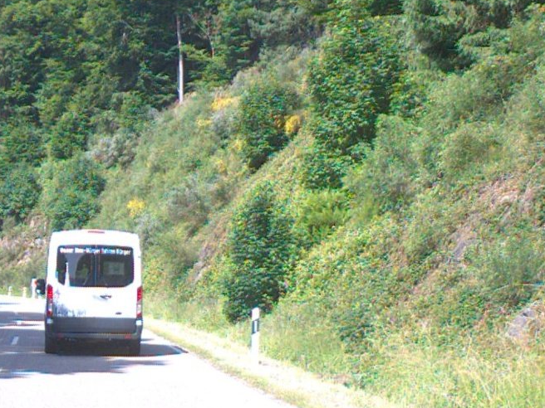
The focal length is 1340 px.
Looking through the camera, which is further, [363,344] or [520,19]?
[520,19]

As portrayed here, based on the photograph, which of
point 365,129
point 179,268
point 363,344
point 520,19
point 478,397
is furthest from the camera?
point 179,268

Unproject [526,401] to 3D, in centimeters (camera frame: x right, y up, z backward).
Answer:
(298, -223, -1601)

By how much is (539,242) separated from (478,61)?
1698 centimetres

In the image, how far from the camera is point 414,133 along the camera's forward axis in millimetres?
44441

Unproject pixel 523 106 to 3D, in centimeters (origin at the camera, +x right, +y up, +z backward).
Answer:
(546, 202, -3014)

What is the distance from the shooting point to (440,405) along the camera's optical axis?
16699 millimetres

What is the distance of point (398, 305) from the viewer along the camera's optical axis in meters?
27.1

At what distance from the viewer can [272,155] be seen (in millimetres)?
68075

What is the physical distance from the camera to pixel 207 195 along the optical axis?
66132 mm

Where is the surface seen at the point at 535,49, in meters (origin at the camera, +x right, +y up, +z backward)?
(6.87, 3.86, -36.31)

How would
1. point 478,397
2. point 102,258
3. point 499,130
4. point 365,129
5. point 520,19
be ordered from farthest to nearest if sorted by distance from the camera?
1. point 365,129
2. point 520,19
3. point 499,130
4. point 102,258
5. point 478,397

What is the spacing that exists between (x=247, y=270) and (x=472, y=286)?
14.7 metres

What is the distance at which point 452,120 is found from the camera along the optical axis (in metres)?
37.4

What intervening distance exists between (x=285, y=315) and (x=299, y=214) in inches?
371

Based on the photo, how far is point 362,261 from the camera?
1303 inches

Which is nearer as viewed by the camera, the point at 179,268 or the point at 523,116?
the point at 523,116

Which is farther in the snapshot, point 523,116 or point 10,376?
point 523,116

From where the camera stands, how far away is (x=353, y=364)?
83.1ft

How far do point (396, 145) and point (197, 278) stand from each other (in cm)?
1898

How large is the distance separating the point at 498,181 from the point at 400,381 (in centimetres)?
1024

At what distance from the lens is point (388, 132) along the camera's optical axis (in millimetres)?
40649

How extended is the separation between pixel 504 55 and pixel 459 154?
297 inches
